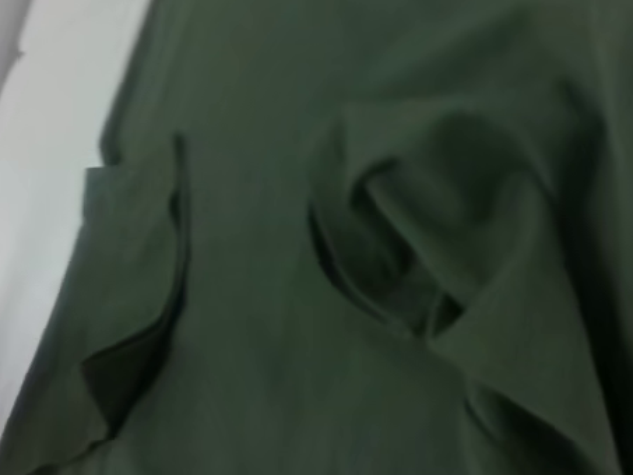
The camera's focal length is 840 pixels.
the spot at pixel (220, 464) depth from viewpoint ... 35.2 cm
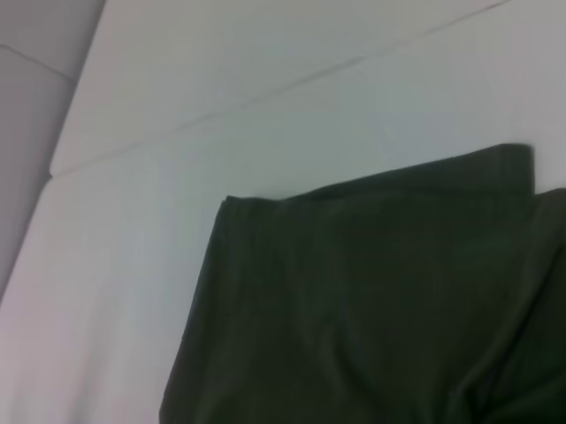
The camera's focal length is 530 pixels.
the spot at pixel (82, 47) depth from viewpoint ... 93.4 cm
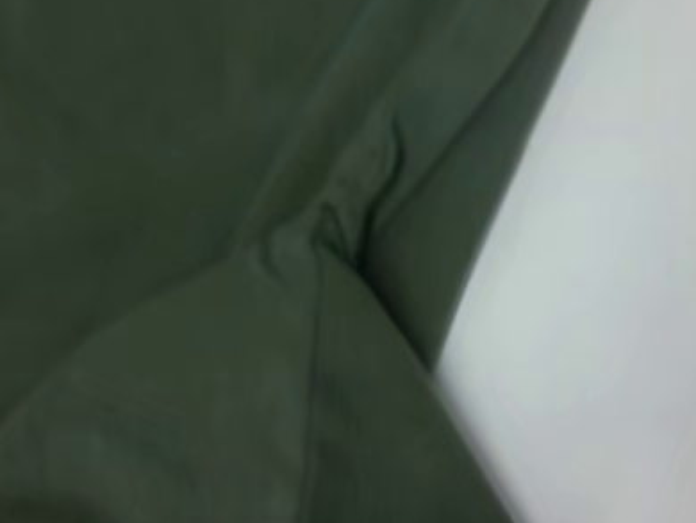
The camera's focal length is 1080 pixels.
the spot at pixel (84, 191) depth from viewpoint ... 28.9 cm
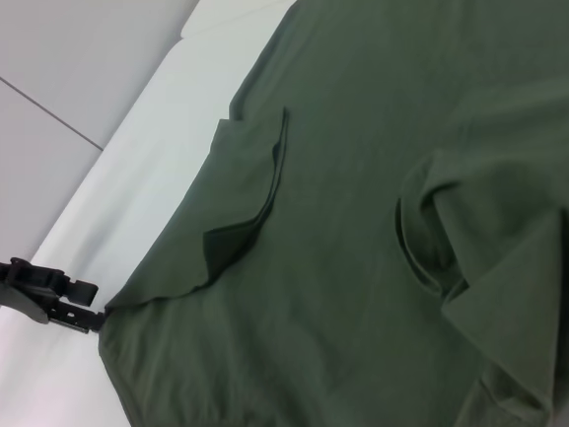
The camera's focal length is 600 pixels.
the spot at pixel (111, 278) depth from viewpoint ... 64.3 cm
